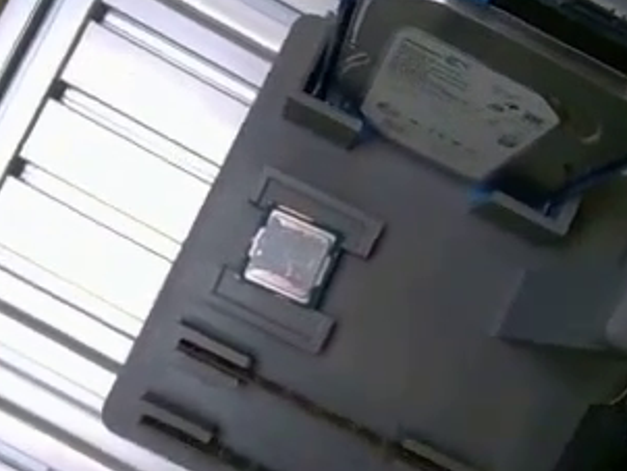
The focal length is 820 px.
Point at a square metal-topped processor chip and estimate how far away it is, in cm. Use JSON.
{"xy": [293, 250], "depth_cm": 35.5}
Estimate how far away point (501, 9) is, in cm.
21.7
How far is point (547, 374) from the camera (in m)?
0.370
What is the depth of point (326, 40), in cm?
32.0
